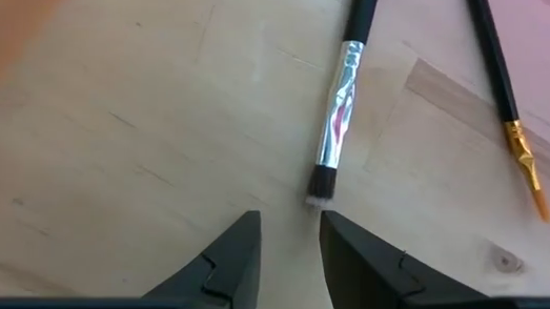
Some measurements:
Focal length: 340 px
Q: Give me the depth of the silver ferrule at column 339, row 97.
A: 4.4 inches.
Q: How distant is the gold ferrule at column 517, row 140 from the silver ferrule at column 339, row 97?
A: 2.7 inches.
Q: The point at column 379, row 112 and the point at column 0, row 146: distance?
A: 4.5 inches.
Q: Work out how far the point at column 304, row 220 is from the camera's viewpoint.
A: 4.4 inches.
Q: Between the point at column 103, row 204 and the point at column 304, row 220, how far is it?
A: 2.4 inches.
